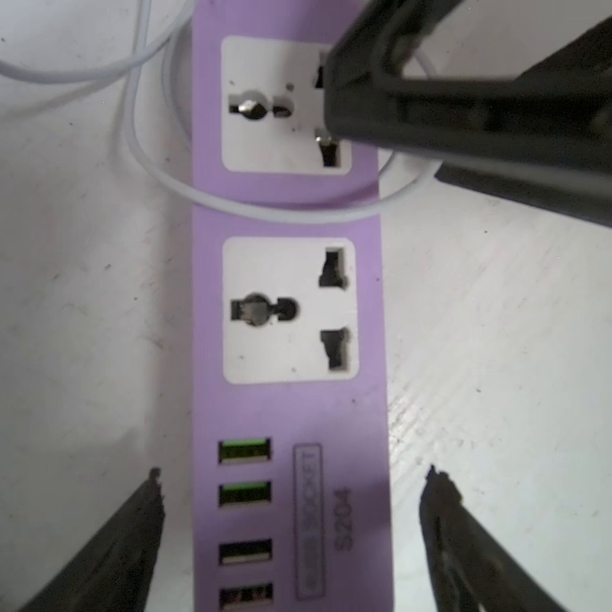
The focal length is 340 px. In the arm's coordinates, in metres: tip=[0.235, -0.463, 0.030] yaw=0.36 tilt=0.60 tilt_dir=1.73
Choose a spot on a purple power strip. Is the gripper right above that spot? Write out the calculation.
Purple power strip: pixel (288, 408)
Where the gripper would land: (285, 497)
Offset right in the image ≈ -0.001 m
Offset up in the image ≈ 0.025 m
Image right, in the arm's axes = (cos(yaw), sin(yaw)) = (cos(0.36), sin(0.36)) = (0.936, 0.352)
Image up, in the arm's axes = (-sin(yaw), cos(yaw)) = (-0.352, 0.936)
Move = offset right × image right + offset up × image up = -0.001 × (0.936, 0.352) + 0.025 × (-0.352, 0.936) = (-0.010, 0.023) m
Target = tip + move = (0.235, -0.463) + (-0.010, 0.023) = (0.225, -0.440) m
Distance to move = √((-0.010)² + 0.023²) = 0.025 m
Lined up (within 0.02 m)? 0.025 ≥ 0.02, so no
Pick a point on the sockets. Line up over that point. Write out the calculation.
Sockets: pixel (288, 310)
Where the gripper would land: (285, 497)
Offset right in the image ≈ 0.000 m
Offset up in the image ≈ 0.047 m
Image right, in the arm's axes = (cos(yaw), sin(yaw)) = (cos(0.36), sin(0.36)) = (0.936, 0.352)
Image up, in the arm's axes = (-sin(yaw), cos(yaw)) = (-0.352, 0.936)
Move = offset right × image right + offset up × image up = 0.000 × (0.936, 0.352) + 0.047 × (-0.352, 0.936) = (-0.017, 0.044) m
Target = tip + move = (0.235, -0.463) + (-0.017, 0.044) = (0.218, -0.419) m
Distance to move = √((-0.017)² + 0.044²) = 0.047 m
Lined up before moving (within 0.02 m)? 0.047 ≥ 0.02, so no
